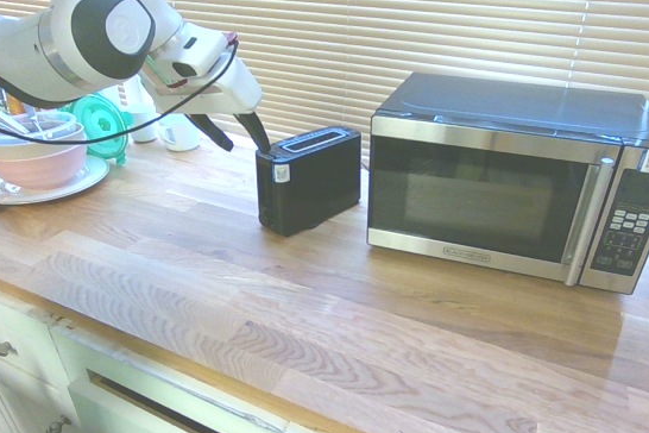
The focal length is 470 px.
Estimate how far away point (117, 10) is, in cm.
48.2
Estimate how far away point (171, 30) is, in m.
0.577
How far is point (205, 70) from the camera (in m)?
0.575
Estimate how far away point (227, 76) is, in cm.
59.2
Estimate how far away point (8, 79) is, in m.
0.510
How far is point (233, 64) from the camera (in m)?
0.599
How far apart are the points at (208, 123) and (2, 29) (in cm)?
28.7
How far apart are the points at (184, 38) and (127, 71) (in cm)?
11.2
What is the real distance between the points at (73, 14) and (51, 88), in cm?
9.6
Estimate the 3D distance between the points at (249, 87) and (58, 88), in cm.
21.5
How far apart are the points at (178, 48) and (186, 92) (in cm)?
8.6
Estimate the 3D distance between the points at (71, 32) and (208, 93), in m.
0.192
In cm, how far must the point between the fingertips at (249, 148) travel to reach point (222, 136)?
4.8
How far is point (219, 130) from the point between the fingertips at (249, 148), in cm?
5.5
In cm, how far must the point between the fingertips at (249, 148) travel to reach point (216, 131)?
5.7
